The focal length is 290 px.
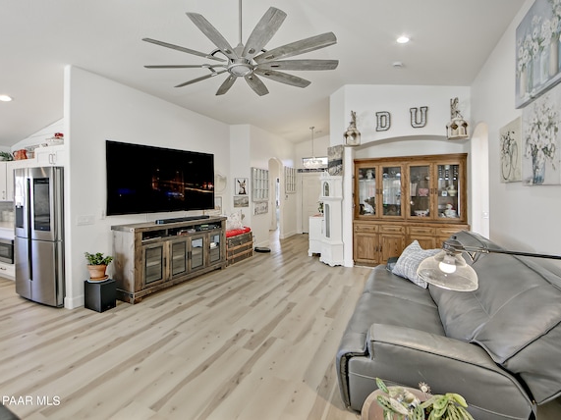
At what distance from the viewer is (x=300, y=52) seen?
7.00ft

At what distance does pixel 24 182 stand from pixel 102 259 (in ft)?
4.56

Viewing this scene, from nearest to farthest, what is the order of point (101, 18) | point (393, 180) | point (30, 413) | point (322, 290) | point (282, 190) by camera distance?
point (30, 413), point (101, 18), point (322, 290), point (393, 180), point (282, 190)

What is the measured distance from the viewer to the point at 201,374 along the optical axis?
7.14 feet

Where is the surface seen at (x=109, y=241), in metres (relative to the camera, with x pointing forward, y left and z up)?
(3.84, 2.32, -0.43)

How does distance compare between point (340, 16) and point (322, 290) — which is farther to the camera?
point (322, 290)

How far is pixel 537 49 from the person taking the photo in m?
2.20

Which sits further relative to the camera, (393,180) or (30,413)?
(393,180)

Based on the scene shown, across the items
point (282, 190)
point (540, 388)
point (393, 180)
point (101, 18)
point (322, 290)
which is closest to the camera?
point (540, 388)

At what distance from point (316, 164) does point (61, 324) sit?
629 cm

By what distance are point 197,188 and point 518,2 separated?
15.4 ft

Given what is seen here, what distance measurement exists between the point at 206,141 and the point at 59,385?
4.55 m

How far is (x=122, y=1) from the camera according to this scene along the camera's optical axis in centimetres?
242

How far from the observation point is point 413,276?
2907mm

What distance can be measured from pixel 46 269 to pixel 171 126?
275 cm

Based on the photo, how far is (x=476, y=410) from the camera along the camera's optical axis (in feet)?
4.50

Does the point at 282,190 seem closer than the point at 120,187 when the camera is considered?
No

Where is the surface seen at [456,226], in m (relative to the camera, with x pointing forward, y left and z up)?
(4.81, -2.95, -0.27)

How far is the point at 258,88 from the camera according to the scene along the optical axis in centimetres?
278

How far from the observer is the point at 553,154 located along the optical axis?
198 centimetres

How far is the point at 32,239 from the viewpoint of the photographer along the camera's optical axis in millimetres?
3487

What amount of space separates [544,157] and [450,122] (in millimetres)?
2623

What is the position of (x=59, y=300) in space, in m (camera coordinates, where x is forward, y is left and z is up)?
(3.37, 2.64, -1.08)
